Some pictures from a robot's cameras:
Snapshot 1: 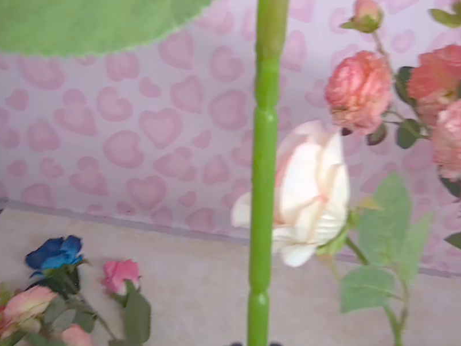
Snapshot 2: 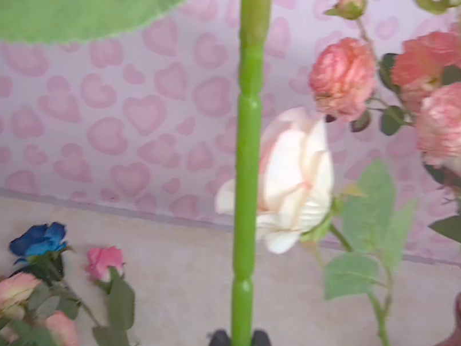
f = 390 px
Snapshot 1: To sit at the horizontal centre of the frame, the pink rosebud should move left.
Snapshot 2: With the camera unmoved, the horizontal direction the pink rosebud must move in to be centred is left.
